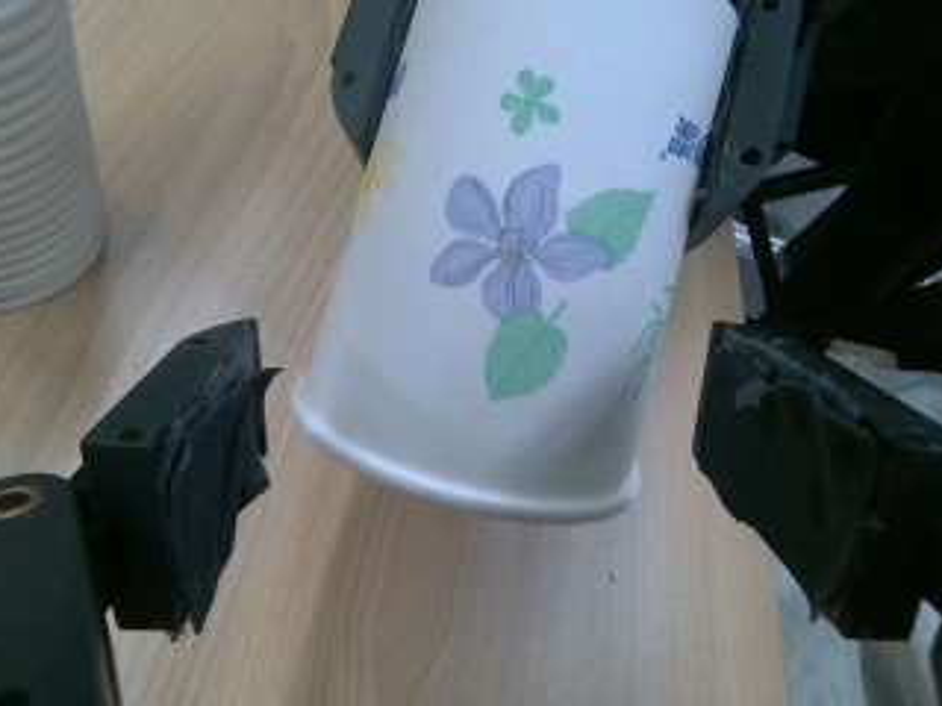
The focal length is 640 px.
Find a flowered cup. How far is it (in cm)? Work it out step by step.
Position in the image: (472, 392)
Opposite edges: (359, 204), (676, 271)
Size in pixels = sqrt((676 - 359)^2 + (271 - 204)^2) = 324 px
Physical size: about 5.4 cm
Distance = focal length * physical size / size in pixels = 640 * 5.4 / 324 = 10.7 cm
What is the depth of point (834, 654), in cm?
22.4
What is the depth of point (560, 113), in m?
0.10
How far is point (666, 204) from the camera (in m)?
0.10
